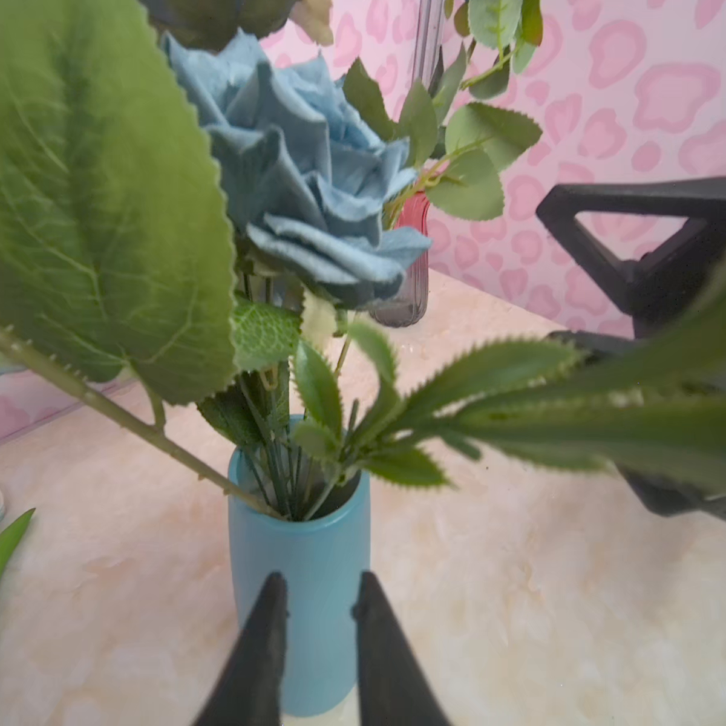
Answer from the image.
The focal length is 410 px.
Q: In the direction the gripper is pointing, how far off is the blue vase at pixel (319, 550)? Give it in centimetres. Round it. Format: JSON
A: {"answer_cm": 7}
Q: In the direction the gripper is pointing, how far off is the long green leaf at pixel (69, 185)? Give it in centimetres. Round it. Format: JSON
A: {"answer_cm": 2}
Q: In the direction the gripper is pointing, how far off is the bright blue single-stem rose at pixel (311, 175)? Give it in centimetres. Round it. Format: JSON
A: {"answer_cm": 4}
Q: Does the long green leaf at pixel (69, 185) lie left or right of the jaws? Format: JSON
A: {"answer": "left"}
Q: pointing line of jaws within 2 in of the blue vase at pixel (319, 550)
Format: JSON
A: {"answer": false}
